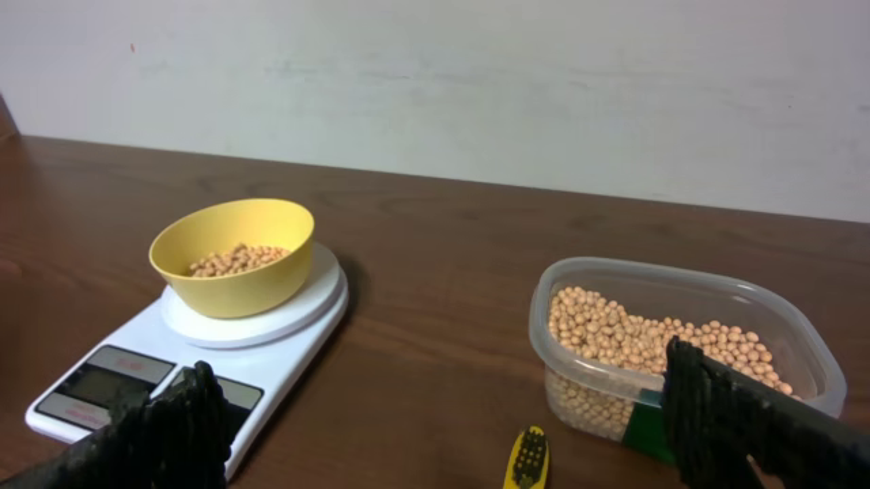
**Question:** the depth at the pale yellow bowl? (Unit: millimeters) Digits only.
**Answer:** 386

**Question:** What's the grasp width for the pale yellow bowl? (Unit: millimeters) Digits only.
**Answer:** 109

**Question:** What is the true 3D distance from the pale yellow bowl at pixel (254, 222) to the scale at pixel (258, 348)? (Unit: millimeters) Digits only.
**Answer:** 120

